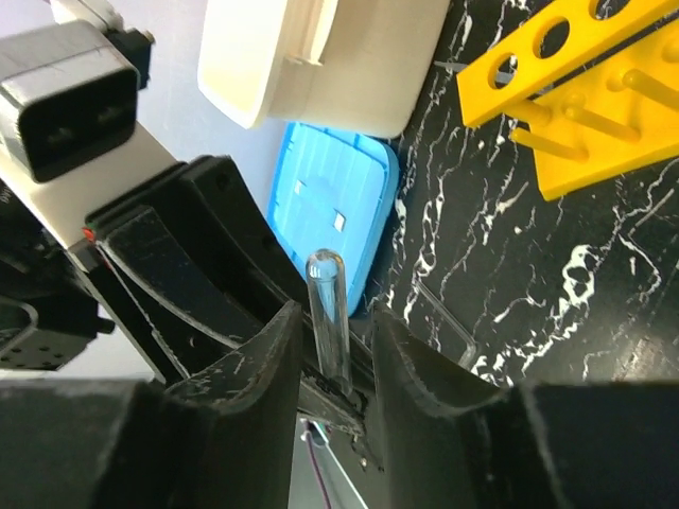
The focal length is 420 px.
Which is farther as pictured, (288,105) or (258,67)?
(258,67)

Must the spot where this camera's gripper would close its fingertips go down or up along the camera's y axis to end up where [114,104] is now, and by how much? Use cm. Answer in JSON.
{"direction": "up", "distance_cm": 7.3}

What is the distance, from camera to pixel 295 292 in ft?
0.577

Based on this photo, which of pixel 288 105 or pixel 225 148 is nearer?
pixel 288 105

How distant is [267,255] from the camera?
17.8 centimetres

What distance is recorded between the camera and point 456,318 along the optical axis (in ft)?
1.279

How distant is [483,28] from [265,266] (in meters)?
0.342

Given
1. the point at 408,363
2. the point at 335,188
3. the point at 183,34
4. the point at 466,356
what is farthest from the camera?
the point at 183,34

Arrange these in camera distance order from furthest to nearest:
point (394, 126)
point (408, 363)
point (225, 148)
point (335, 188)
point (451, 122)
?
point (225, 148) > point (335, 188) > point (394, 126) > point (451, 122) > point (408, 363)

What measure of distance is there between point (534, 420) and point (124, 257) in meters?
0.144

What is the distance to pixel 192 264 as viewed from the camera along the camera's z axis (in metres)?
0.158

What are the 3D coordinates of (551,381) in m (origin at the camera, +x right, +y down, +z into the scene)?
(0.154, 0.091, 0.307)

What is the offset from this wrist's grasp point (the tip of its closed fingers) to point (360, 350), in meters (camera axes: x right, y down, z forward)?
(0.009, 0.019, 0.024)

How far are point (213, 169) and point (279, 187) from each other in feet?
1.950

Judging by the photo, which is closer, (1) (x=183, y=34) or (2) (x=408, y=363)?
(2) (x=408, y=363)

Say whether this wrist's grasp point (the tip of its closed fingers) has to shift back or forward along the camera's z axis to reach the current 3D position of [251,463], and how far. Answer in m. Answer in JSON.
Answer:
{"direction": "back", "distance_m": 0.088}

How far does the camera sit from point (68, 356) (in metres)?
0.259

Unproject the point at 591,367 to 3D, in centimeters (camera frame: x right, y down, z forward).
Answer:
(17.0, 7.4, 28.3)

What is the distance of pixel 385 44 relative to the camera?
0.405 metres

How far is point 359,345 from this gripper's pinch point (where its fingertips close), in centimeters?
3.1

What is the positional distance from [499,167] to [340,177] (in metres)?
0.259

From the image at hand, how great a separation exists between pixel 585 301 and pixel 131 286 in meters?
0.283

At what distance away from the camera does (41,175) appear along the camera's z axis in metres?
0.140

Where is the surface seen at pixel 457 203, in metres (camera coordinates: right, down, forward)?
(0.109, -0.054, 0.399)

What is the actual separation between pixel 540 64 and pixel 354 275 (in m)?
0.339

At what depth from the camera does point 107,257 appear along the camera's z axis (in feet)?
0.478

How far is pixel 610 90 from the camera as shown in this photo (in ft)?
0.882
